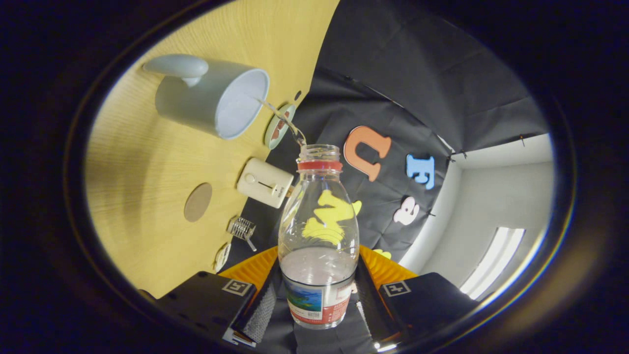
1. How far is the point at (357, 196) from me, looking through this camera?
From the lens, the point at (357, 196) is about 924 mm away.
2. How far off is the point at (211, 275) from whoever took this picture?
The point at (211, 275) sits 64 mm from the camera.
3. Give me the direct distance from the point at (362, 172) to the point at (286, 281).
The real-world distance between the point at (362, 172) and the point at (286, 281) is approximately 871 mm.
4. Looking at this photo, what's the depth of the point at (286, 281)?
The camera sees the point at (286, 281) at a depth of 98 mm.
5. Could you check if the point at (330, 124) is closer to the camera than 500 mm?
no
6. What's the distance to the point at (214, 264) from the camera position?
The point at (214, 264) is at a depth of 436 mm.
